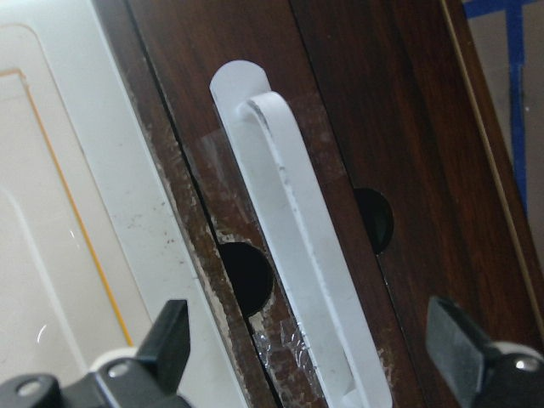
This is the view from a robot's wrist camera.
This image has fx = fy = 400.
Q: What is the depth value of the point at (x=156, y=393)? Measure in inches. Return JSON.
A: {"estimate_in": 3.2}
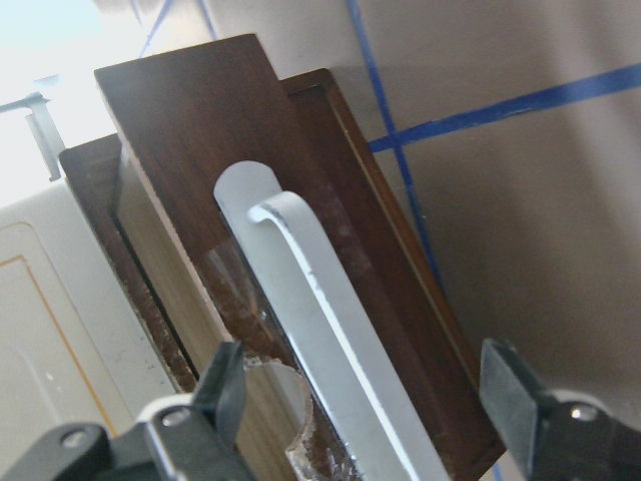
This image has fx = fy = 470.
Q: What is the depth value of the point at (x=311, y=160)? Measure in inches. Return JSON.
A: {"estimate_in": 8.8}
